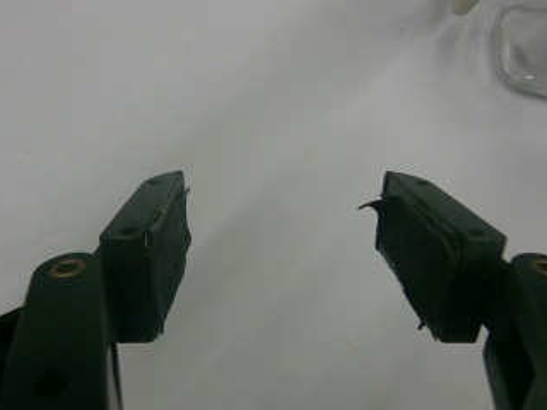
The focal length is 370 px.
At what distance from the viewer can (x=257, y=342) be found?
187 millimetres

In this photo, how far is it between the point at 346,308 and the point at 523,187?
132 millimetres

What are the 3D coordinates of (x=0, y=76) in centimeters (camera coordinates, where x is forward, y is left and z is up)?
(20.6, 15.8, 7.5)

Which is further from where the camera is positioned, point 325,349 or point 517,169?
point 517,169

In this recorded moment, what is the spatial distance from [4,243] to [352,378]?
19.1cm

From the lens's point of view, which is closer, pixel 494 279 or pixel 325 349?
pixel 494 279

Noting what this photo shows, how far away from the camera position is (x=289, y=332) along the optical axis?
19.0cm

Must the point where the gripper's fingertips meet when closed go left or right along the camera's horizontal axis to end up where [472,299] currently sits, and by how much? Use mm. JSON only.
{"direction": "right", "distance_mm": 37}

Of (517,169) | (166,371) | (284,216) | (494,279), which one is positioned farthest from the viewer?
(517,169)

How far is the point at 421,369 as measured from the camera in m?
0.19

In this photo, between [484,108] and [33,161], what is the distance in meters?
0.27

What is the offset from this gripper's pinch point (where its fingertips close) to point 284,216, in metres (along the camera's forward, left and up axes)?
(0.091, -0.002, 0.001)

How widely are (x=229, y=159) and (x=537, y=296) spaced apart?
0.17 meters

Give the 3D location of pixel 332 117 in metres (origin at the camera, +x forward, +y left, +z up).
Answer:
(0.224, -0.035, 0.053)

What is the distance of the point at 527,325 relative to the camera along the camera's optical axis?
6.3 centimetres

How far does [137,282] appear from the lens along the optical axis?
0.248 feet

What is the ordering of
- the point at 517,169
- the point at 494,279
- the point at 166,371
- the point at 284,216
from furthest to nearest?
the point at 517,169 > the point at 284,216 > the point at 166,371 > the point at 494,279

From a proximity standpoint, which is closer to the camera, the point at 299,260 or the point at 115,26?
the point at 299,260

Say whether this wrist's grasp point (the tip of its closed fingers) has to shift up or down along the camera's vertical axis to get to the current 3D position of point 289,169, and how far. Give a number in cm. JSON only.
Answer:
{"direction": "up", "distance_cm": 2.7}

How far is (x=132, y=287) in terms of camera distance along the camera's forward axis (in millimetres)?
76

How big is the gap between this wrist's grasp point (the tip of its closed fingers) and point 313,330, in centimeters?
9.8

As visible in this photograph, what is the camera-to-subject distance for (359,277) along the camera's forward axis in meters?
0.20

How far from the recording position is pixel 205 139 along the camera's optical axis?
0.21m

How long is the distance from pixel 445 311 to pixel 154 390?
149 mm

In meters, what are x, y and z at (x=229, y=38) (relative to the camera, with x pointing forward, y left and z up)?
(0.229, 0.027, 0.104)

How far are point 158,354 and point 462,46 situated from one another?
0.858 feet

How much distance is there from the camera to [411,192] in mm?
96
